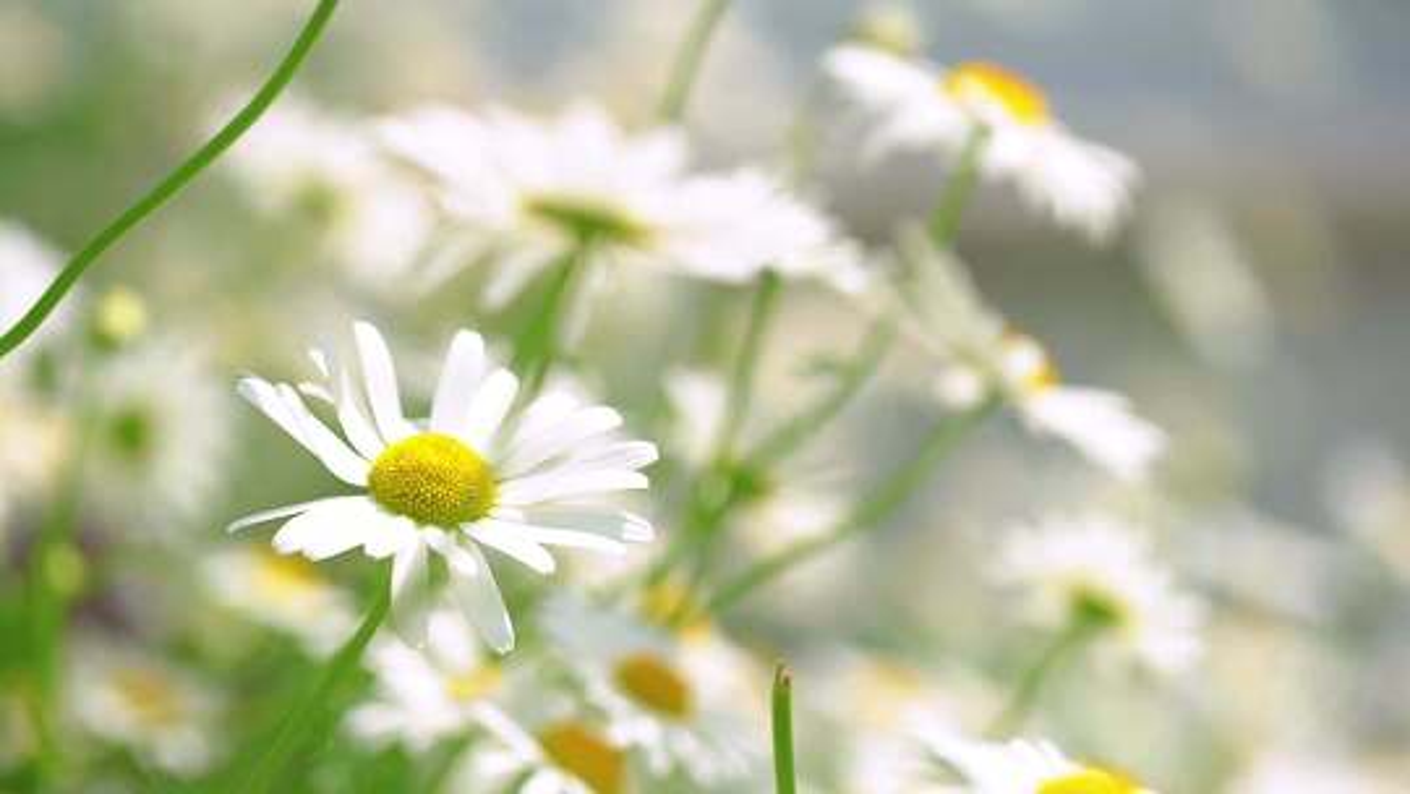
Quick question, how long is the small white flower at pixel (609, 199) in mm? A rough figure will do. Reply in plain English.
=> I'd say 45 millimetres.
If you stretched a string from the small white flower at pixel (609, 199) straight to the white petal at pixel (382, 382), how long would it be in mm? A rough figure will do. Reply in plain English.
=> Approximately 55 millimetres.
